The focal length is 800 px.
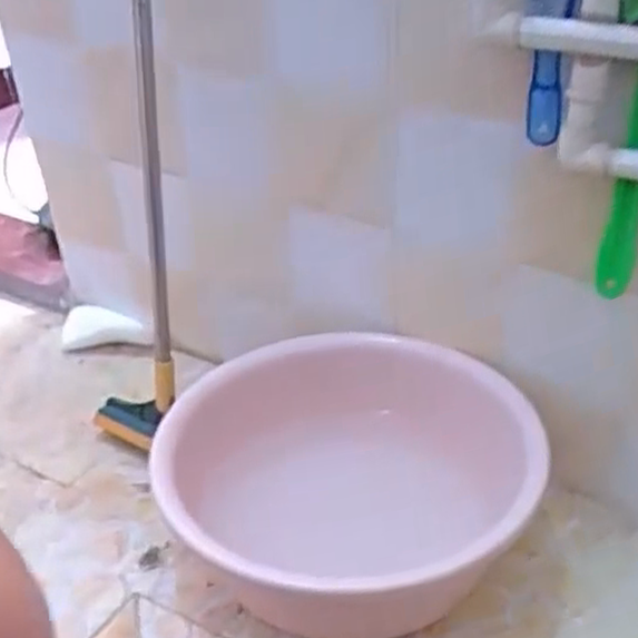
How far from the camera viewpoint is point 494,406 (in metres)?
0.869

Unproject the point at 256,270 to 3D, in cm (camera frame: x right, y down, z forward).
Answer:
(-8.4, -6.6, 111.4)

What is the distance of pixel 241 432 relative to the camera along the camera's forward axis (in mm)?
969

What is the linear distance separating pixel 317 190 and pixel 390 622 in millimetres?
514

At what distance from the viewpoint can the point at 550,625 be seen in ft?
2.513

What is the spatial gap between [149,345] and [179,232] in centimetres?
17.7

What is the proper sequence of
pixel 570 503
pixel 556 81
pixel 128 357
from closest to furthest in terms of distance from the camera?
1. pixel 556 81
2. pixel 570 503
3. pixel 128 357

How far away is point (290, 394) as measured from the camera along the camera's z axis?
3.090 ft

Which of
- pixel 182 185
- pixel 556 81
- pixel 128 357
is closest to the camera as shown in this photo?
pixel 556 81

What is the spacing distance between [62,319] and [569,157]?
2.689ft

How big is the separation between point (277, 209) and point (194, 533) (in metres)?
0.467

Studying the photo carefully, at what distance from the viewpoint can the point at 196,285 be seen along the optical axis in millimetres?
1176

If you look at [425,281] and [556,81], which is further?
[425,281]

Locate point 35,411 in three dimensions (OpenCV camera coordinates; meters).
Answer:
(-0.373, 0.124, 1.090)

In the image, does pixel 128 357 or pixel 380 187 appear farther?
pixel 128 357

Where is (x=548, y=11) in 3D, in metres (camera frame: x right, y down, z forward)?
(0.197, -0.263, 0.686)

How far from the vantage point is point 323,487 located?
0.947 meters

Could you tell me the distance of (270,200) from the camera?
1041 mm

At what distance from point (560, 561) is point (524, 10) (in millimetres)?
547

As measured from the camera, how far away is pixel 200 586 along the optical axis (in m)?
0.840

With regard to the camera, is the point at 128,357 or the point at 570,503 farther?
the point at 128,357

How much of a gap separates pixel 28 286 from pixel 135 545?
0.570 metres

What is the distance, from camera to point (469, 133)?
770mm
